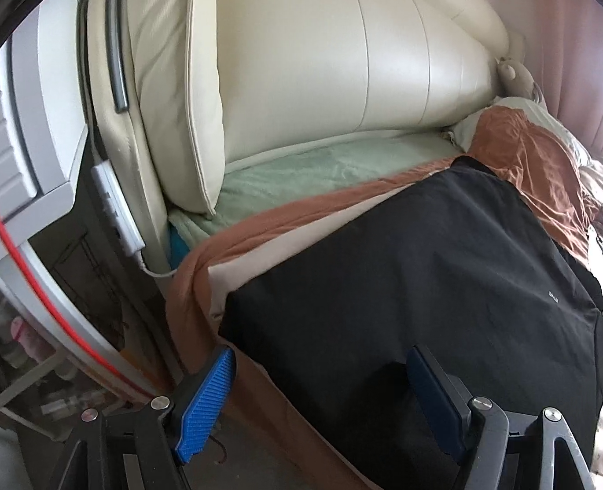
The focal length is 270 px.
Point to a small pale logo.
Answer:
[553,296]

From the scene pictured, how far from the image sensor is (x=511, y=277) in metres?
0.147

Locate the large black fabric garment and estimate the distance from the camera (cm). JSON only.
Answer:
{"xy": [405, 278], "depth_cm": 14.1}

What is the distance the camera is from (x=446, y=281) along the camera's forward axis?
142 millimetres

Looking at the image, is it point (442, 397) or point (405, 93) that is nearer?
point (442, 397)

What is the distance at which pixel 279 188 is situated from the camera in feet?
1.189

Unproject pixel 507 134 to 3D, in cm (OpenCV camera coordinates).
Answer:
(57.7, -34.2, 56.4)

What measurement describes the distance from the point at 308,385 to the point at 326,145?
1.455ft

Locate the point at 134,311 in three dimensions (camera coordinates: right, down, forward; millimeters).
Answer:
(-392, 142, 529)

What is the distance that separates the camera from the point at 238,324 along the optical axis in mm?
127

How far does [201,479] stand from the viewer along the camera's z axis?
1.462ft

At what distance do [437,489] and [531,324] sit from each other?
120 mm

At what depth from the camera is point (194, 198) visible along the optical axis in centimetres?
28.1

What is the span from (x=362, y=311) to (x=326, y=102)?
358mm

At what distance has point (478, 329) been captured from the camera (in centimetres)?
12.2

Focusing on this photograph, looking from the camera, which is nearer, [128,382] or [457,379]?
[457,379]

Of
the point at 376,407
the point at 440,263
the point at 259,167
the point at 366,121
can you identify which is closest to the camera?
the point at 376,407

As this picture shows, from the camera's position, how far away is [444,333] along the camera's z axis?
12.1 cm

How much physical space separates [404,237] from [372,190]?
22.3 centimetres
